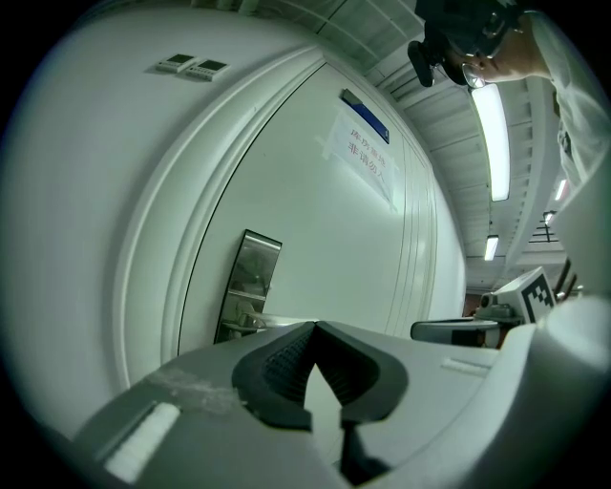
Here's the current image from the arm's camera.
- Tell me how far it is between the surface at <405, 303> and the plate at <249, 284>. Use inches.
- 22.6 in
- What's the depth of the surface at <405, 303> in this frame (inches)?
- 19.1 in
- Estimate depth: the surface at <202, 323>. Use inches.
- 7.2 in
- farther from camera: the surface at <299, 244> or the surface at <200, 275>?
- the surface at <299, 244>
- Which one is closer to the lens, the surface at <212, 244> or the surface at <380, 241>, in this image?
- the surface at <212, 244>
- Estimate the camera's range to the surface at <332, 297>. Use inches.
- 12.5 in
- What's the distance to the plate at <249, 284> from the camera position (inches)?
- 8.8 in
